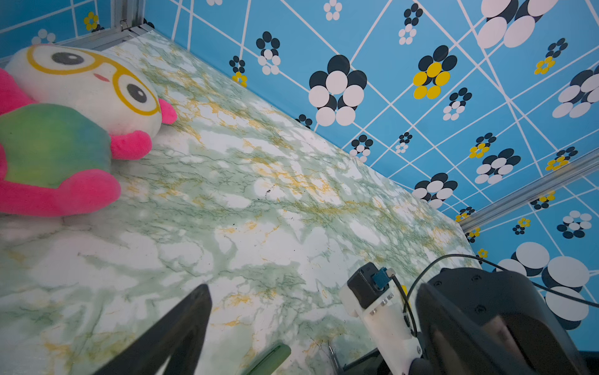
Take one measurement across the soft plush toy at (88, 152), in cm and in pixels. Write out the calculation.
True span ≈ 16.3 cm
Endpoints: (88, 50), (88, 212)
Span in the image = 212 - 50 = 162 px
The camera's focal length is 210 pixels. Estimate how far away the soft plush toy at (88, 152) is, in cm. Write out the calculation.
Distance from the camera = focal length * true span / span in the image = 210 * 16.3 / 162 = 21.1 cm
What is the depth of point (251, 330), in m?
0.24
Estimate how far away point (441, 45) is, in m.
0.48
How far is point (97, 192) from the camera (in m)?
0.18
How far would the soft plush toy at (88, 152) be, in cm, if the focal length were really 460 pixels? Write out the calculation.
Distance from the camera = focal length * true span / span in the image = 460 * 16.3 / 162 = 46.3 cm
